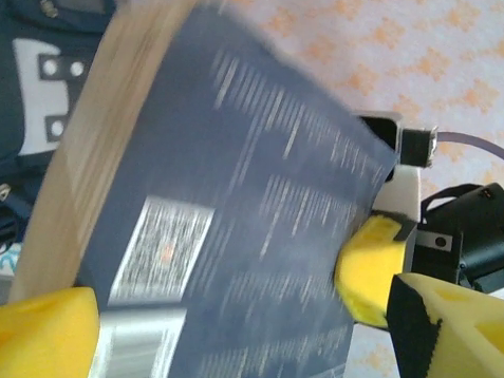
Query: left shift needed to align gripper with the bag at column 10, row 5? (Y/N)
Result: Y.
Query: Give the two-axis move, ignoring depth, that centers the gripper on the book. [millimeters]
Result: Left: 8mm; up: 13mm.
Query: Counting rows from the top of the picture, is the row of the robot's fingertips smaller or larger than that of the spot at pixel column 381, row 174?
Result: Larger.
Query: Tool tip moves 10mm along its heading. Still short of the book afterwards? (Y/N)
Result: Y.
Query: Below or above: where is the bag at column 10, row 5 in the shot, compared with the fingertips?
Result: Above.
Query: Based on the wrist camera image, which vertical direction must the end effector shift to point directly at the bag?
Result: Up.
